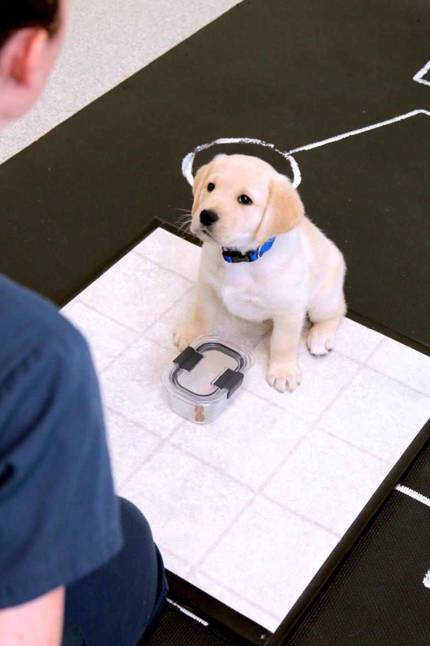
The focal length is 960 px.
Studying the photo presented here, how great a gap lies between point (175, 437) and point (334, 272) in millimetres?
367

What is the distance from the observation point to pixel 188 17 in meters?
2.50

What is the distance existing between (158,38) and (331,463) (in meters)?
1.36

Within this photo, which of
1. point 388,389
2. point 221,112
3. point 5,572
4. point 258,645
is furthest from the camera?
point 221,112

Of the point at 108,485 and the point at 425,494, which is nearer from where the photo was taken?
the point at 108,485

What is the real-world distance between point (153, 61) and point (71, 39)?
0.25m

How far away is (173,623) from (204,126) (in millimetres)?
1158

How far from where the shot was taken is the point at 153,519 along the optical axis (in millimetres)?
1395

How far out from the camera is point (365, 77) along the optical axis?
7.52ft

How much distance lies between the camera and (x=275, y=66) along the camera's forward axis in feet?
7.57

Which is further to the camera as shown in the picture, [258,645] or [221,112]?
[221,112]

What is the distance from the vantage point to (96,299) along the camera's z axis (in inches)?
67.2

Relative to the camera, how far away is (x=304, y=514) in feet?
4.65

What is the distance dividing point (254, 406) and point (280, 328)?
13 centimetres

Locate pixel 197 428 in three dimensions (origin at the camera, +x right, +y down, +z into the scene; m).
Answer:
(-0.03, 0.16, 1.52)

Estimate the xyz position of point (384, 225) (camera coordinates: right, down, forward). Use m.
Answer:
(0.34, -0.19, 1.91)

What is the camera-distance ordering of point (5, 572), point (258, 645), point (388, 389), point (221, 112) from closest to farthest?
point (5, 572), point (258, 645), point (388, 389), point (221, 112)

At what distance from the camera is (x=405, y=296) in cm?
178

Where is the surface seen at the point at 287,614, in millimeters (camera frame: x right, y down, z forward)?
(95, 380, 1298)

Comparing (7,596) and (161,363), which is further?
(161,363)

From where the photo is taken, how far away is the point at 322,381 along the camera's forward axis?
1612 millimetres

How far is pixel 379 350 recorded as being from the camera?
1.66 m

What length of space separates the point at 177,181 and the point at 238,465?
0.72 meters
